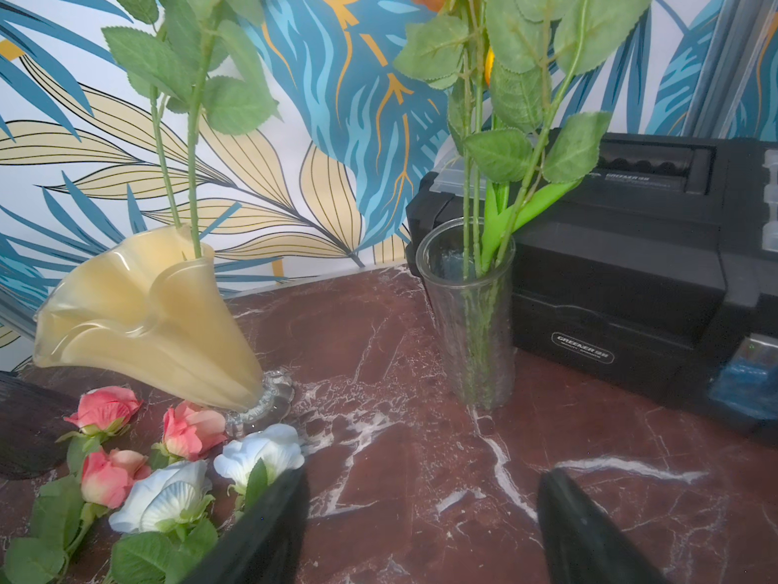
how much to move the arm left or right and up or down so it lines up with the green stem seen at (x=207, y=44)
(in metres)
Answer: 0.129 m to the left, 0.123 m up
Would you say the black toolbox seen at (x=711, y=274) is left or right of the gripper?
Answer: right
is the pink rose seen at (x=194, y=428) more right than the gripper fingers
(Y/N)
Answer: N
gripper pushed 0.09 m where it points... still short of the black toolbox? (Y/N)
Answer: Y
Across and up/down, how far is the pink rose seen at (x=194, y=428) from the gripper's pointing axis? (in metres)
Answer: 0.267 m to the left, 0.219 m down
